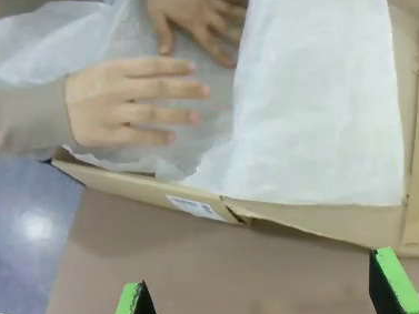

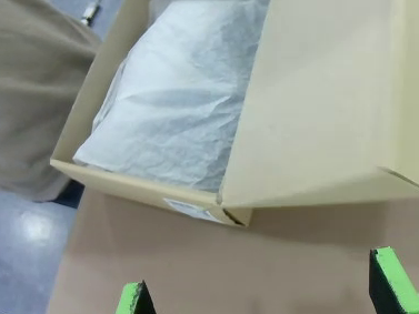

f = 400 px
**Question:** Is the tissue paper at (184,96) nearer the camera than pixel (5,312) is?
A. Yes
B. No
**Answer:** A

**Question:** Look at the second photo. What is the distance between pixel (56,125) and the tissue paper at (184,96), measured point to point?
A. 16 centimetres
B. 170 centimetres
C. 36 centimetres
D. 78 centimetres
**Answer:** C

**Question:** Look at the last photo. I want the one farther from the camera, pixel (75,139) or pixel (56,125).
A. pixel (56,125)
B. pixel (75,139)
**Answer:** A

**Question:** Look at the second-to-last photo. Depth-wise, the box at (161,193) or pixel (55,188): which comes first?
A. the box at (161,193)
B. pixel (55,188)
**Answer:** A

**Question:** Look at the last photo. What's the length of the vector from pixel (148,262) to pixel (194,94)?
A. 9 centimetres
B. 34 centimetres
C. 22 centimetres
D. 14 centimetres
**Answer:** C

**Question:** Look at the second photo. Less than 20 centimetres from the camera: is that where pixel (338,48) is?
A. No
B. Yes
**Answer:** A

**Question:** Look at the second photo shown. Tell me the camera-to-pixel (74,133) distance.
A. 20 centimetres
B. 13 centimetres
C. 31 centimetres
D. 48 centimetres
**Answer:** D

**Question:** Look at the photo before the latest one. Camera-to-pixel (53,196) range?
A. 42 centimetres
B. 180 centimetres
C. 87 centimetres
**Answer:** B

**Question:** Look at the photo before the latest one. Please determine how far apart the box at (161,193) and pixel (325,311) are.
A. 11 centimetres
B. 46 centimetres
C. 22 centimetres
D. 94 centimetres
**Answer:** C

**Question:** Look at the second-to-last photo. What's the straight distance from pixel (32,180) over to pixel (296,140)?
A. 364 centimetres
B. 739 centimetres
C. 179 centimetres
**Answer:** C

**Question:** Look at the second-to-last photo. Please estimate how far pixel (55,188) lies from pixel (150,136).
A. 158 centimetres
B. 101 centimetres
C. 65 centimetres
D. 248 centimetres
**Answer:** A

